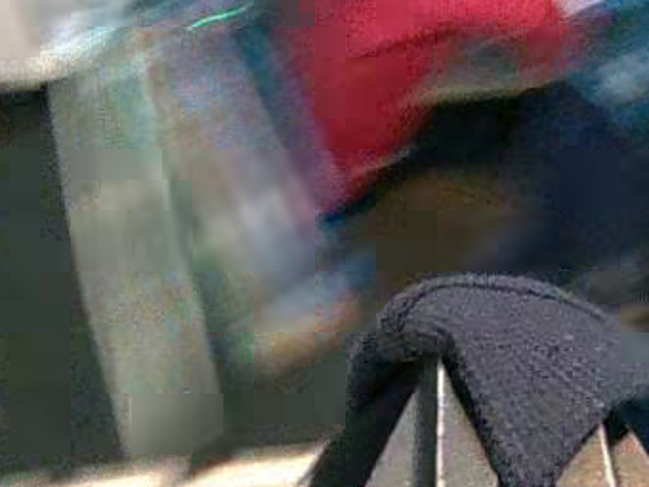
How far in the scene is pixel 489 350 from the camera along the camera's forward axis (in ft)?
0.275

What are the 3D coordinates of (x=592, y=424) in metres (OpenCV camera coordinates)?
(0.027, 0.018, 0.075)

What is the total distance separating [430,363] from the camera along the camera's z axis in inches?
3.41

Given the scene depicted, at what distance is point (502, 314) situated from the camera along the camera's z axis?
0.305 ft

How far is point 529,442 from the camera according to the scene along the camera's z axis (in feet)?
0.239

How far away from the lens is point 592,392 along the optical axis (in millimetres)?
79

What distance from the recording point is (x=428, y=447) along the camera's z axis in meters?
0.076

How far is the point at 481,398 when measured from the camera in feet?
0.256

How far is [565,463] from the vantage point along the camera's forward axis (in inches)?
2.81

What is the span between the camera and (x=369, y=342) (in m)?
0.109
